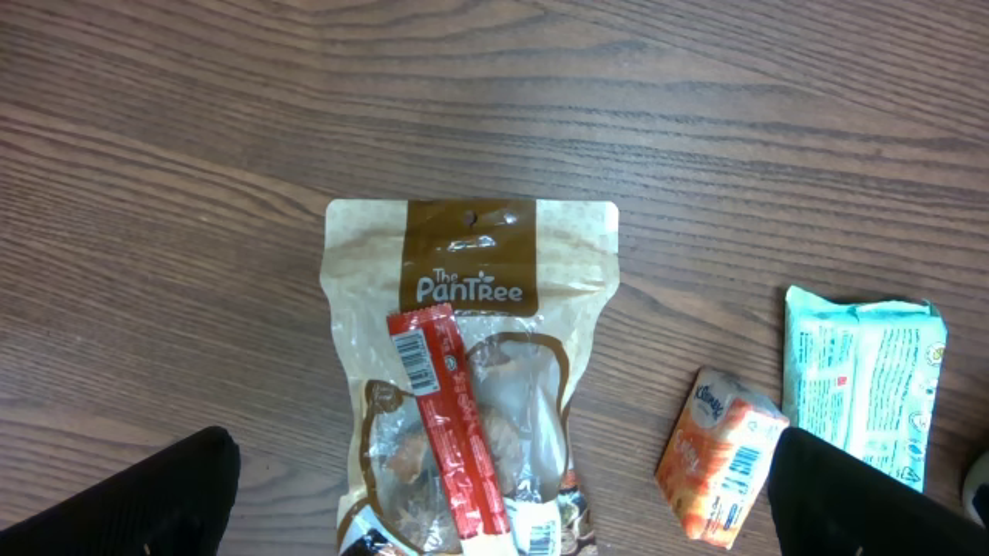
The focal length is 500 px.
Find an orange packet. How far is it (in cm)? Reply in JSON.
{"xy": [723, 454], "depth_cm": 24.1}
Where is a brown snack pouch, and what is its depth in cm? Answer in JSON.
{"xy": [462, 294], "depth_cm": 25.3}
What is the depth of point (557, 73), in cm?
26.2
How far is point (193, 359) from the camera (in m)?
0.284
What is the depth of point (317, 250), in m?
0.275
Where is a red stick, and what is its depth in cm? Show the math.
Position in the image: (448, 425)
Edges: (426, 432), (477, 414)
Apparent size = √((477 - 426)² + (432 - 414)²) = 54 px
True size ≈ 2.7 cm
Depth = focal length × true size / apparent size = 500 × 2.7 / 54 = 25.0 cm
